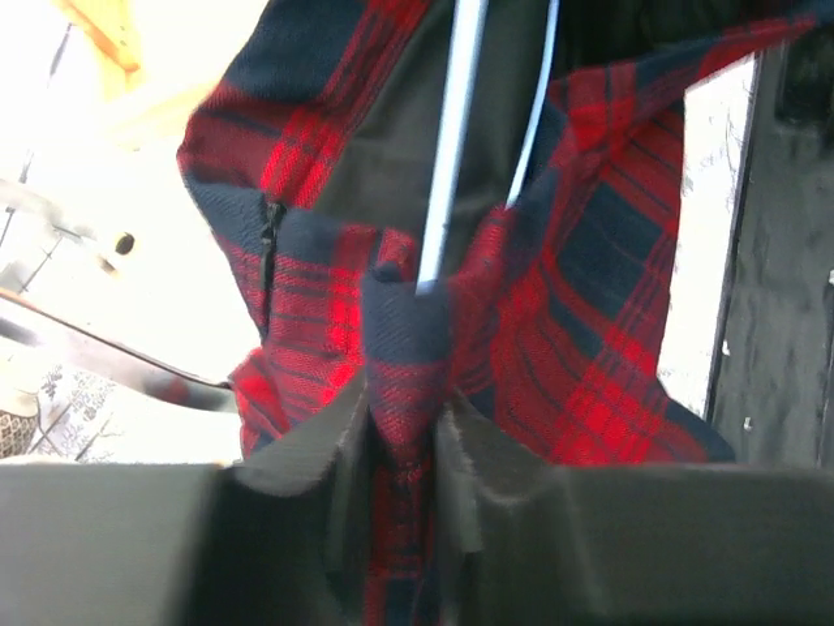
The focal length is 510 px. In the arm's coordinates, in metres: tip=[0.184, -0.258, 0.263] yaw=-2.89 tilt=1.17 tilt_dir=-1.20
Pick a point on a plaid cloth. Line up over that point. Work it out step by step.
Plaid cloth: pixel (545, 326)
Where the gripper would land: (494, 428)
Offset right in the picture: about 0.041 m
Offset up in the picture: about 0.031 m
Picture right, in the arm's axes = (cos(yaw), sin(yaw)) = (cos(-2.89), sin(-2.89)) = (-0.969, -0.249)
Picture up, in the arm's axes = (-sin(yaw), cos(yaw)) = (0.249, -0.969)
Move = offset right * picture right + offset up * picture up = 0.041 * (-0.969, -0.249) + 0.031 * (0.249, -0.969) = (-0.032, -0.040) m
New position = tip + move = (0.184, -0.258) + (-0.032, -0.040) = (0.152, -0.298) m
Distance to move = sqrt((-0.032)^2 + (-0.040)^2) = 0.051 m
Lined up before moving (within 0.02 m)? 0.051 >= 0.02, so no
